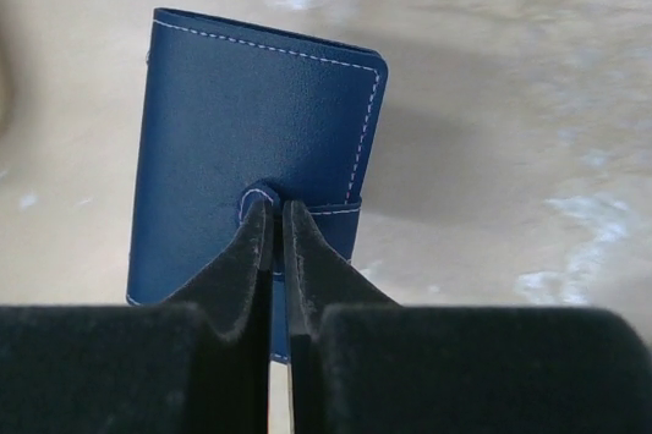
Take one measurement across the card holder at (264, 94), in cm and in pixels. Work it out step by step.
Actual span ≈ 7.1 cm
Opposite edges: (139, 155), (362, 179)
Span in the image = sqrt((362 - 139)^2 + (179 - 155)^2) = 224 px
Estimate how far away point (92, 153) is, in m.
0.277
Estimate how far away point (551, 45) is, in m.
0.210
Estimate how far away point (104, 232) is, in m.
0.283
